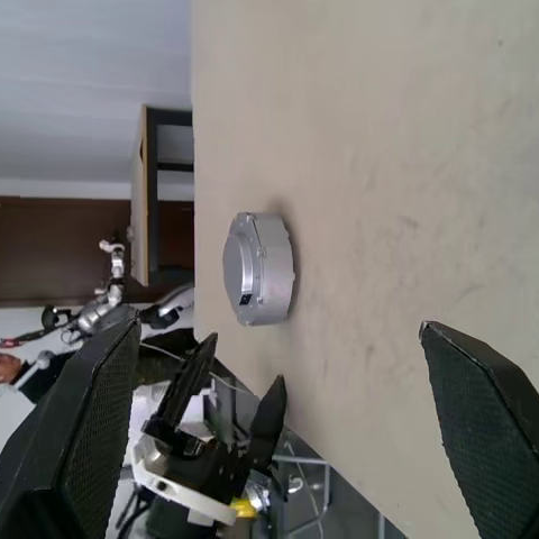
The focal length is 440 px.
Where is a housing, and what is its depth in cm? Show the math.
Position in the image: (258, 271)
Opposite edges: (259, 212), (259, 325)
Span in the image = 325 - 212 = 113 px
Real span: about 8.7 cm
Distance from the camera = focal length * real span / span in the image = 440 * 8.7 / 113 = 33.9 cm
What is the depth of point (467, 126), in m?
0.17
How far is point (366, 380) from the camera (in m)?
0.24
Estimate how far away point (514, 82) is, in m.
0.14
